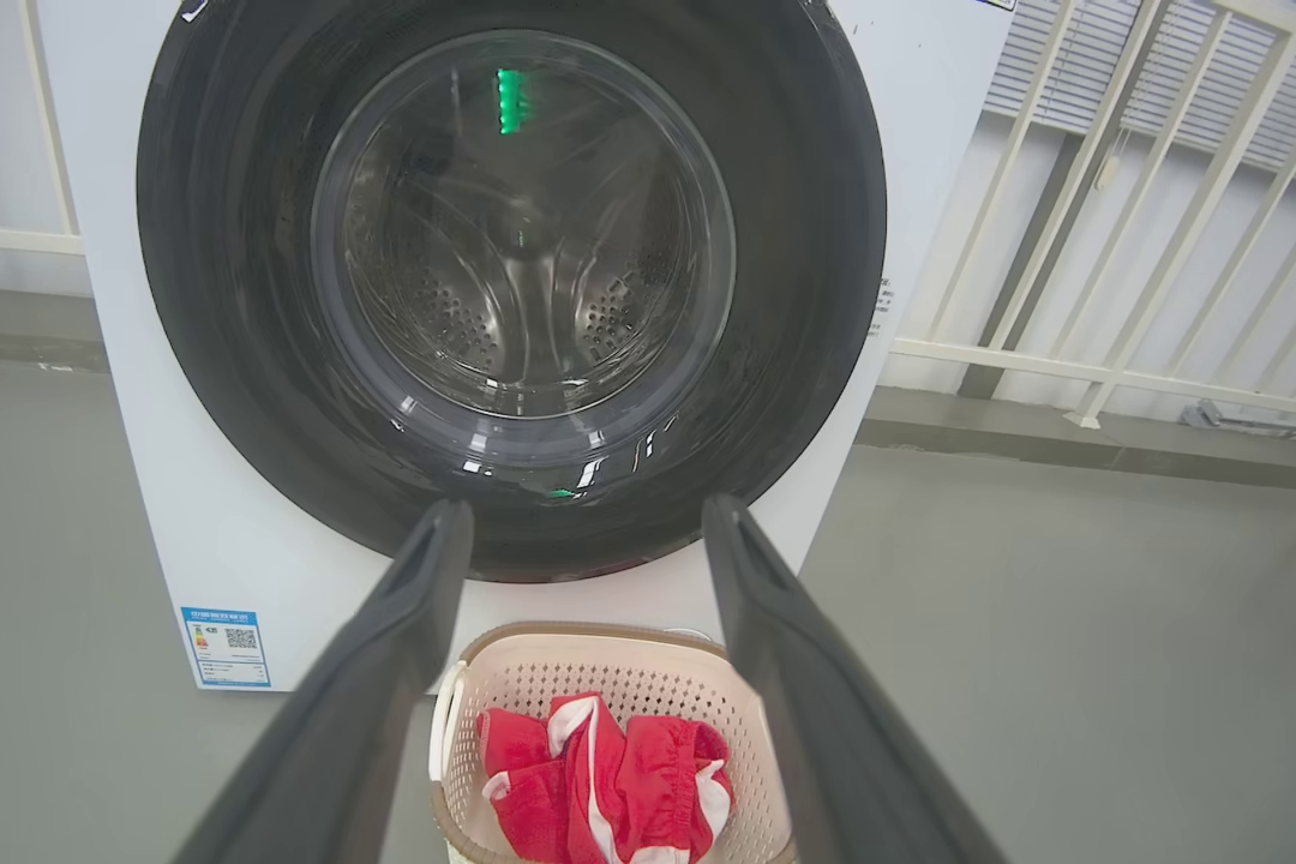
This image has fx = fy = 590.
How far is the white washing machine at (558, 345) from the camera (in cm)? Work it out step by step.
Actual size ≈ 62.4 cm
Endpoints: (107, 345), (887, 345)
Size in the image = 887 - 107 = 780 px
Depth = focal length × actual size / size in the image = 590 × 62.4 / 780 = 47.2 cm
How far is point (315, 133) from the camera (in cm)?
37.2
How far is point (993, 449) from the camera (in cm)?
158.6
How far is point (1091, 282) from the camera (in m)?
1.527
